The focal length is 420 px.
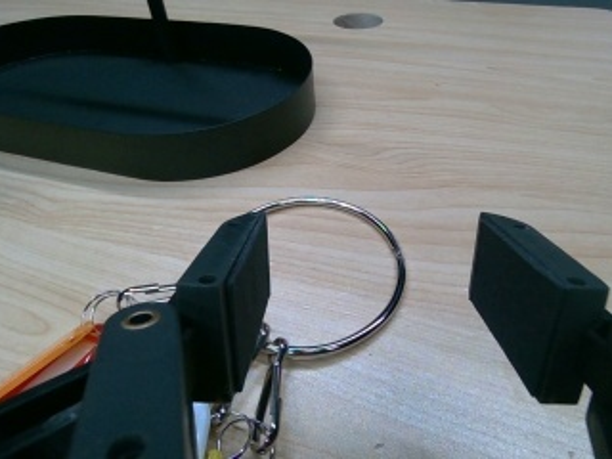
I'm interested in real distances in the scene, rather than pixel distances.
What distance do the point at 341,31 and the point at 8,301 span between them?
34.1 cm

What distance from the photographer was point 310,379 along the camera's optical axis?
0.479ft

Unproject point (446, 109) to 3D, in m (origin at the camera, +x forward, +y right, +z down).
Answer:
(0.274, 0.095, -0.081)

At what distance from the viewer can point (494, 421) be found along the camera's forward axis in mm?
129

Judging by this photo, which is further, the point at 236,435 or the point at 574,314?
the point at 236,435

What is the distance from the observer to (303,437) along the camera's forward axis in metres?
0.13

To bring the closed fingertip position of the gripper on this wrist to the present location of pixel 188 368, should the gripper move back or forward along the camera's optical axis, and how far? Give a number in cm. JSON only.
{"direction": "back", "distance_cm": 4.4}

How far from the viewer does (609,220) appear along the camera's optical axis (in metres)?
0.19

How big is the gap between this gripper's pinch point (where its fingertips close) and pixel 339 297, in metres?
0.06

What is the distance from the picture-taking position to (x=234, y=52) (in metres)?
0.34

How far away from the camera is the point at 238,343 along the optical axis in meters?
0.08

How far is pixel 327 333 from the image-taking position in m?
0.16

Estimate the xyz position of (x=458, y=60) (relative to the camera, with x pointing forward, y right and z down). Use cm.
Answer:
(32.9, 12.4, -13.8)

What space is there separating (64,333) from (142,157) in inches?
3.91

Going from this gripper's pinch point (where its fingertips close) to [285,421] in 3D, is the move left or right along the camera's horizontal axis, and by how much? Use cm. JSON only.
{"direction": "left", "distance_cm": 2.4}

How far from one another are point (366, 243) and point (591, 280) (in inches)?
4.86

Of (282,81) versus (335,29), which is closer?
(282,81)

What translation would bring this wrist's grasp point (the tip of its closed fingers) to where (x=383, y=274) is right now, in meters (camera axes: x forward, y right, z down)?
(0.065, 0.016, 0.013)

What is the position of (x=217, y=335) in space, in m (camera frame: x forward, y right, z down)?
(0.075, -0.016, 0.019)

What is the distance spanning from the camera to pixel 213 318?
0.07m

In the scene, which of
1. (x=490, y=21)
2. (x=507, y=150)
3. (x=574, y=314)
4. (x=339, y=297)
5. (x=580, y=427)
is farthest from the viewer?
(x=490, y=21)

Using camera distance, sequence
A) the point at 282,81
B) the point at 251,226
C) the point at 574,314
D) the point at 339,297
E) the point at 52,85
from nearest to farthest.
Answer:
the point at 574,314 < the point at 251,226 < the point at 339,297 < the point at 282,81 < the point at 52,85

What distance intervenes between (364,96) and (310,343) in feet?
0.66

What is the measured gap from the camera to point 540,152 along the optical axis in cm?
23.2

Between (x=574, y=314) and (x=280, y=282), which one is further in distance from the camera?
(x=280, y=282)

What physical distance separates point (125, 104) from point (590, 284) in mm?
317

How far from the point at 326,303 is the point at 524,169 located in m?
0.14
